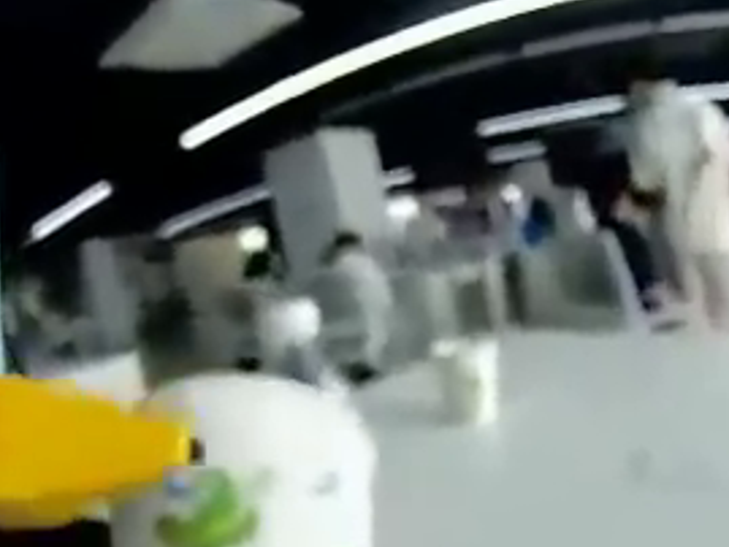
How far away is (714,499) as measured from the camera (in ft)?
1.136

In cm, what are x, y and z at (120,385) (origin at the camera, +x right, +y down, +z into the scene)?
(-83.6, 37.0, 183.2)

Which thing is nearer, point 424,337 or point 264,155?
point 424,337

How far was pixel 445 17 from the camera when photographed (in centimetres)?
400.7

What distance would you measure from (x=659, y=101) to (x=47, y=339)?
476.9 centimetres

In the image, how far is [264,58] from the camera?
4175 millimetres

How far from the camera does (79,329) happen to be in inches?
180.56

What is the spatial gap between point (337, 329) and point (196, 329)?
2.127 m

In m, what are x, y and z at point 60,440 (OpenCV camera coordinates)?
(-0.055, 0.029, 0.091)

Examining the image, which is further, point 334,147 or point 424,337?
point 334,147

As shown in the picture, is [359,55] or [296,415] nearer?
[296,415]

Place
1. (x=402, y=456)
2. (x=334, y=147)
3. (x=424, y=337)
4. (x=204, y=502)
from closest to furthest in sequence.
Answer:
(x=204, y=502), (x=402, y=456), (x=424, y=337), (x=334, y=147)

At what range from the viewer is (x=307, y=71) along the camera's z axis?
172.70 inches

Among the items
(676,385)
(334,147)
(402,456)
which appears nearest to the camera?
(402,456)

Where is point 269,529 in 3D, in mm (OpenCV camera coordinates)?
(-15, 43, 90)

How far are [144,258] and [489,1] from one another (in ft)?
11.932

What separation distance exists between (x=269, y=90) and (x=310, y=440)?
15.952 ft

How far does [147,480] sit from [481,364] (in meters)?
0.537

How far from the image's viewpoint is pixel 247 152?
5338 millimetres

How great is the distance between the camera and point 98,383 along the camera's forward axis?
1.770 meters

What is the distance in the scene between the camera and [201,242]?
5019 millimetres

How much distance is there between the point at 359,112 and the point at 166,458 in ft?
17.896

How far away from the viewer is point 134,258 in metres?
4.890
